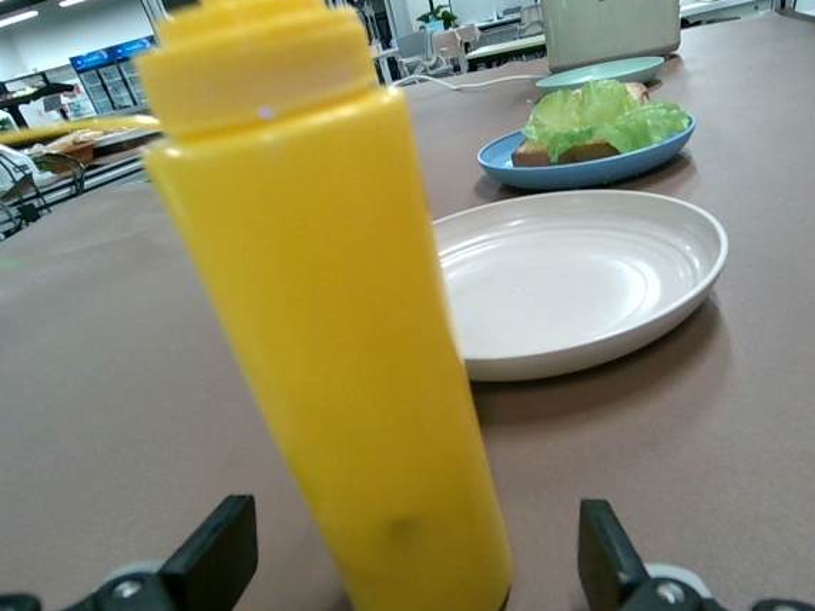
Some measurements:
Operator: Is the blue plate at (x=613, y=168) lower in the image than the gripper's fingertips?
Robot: no
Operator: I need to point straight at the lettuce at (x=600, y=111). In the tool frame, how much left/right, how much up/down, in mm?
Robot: right by 142 millimetres, up by 199 millimetres
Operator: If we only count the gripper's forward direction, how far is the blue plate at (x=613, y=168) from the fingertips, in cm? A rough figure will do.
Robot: ~28 centimetres
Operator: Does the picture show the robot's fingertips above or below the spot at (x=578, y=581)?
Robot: above
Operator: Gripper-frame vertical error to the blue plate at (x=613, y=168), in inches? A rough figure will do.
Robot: up by 5 inches
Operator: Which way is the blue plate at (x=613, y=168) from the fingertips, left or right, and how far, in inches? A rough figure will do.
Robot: right by 5 inches
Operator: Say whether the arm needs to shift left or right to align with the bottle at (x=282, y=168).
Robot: left
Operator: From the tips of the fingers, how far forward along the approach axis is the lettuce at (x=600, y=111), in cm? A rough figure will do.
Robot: ~36 centimetres
